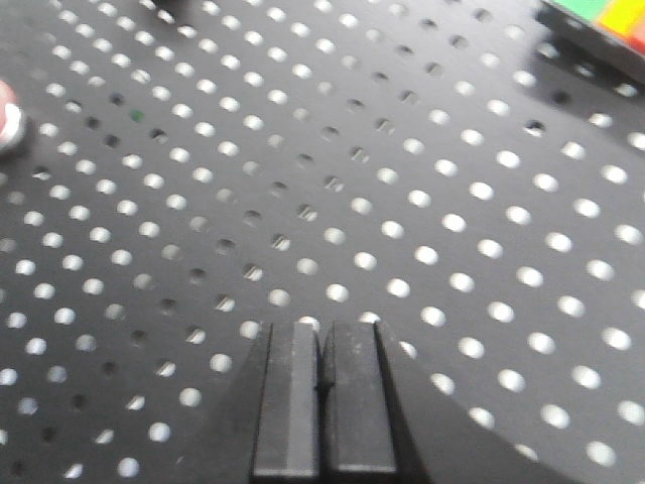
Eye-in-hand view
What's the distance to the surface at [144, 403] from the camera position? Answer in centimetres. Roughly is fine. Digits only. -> 19
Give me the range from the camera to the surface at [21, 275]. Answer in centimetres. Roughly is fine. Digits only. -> 22
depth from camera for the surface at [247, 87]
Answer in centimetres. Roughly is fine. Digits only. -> 22
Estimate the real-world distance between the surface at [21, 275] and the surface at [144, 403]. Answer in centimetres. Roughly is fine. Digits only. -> 8
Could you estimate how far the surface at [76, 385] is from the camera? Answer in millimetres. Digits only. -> 197
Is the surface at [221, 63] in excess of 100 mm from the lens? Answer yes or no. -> Yes.
